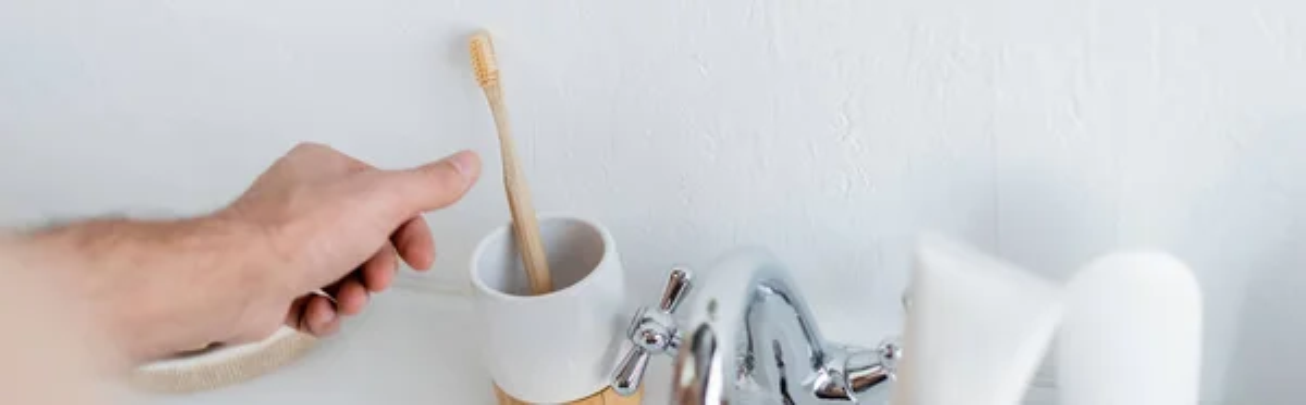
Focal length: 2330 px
measured depth of the faucet handle at 651,334:
109.2 cm
the toothbrush depth estimate:
114.7 cm
the faucet handle at 651,334 / the toothbrush at 512,168 distance:
11.8 cm
estimated depth of the point at 865,286:
119.1 cm
the point at 719,205 depth from viewpoint:
118.7 cm
depth reading for the point at 780,9:
109.7 cm
